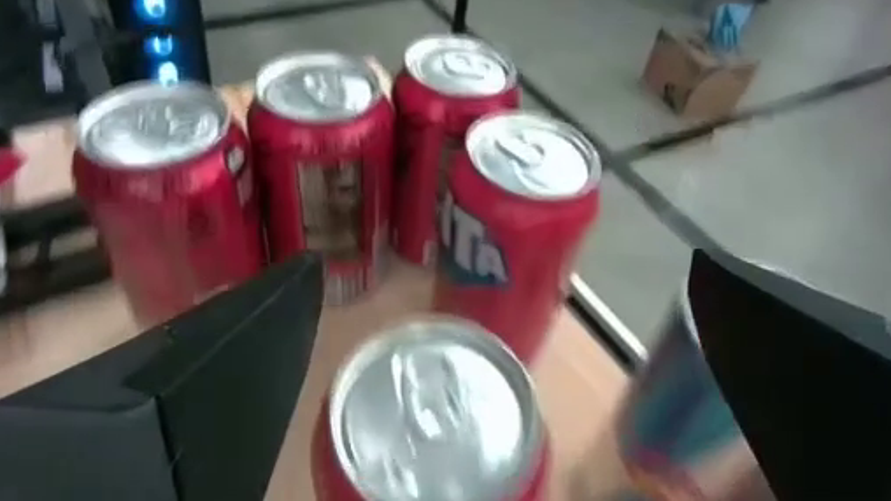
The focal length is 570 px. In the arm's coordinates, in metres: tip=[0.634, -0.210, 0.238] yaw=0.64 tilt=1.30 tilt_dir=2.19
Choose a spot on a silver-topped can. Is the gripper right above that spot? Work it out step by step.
Silver-topped can: pixel (430, 407)
Going straight down, the gripper lands at: (485, 424)
Error right in the image ≈ -0.013 m
Error up in the image ≈ 0.004 m
Image right, in the arm's axes = (cos(yaw), sin(yaw)) = (cos(0.64), sin(0.64)) = (0.802, 0.597)
Image up, in the arm's axes = (-sin(yaw), cos(yaw)) = (-0.597, 0.802)
Move = error right × image right + error up × image up = -0.013 × (0.802, 0.597) + 0.004 × (-0.597, 0.802) = (-0.013, -0.005) m
Target = tip + move = (0.634, -0.210) + (-0.013, -0.005) = (0.621, -0.215) m
Distance to move = √((-0.013)² + (-0.005)²) = 0.014 m
Lined up (within 0.02 m)? 0.014 < 0.02, so yes
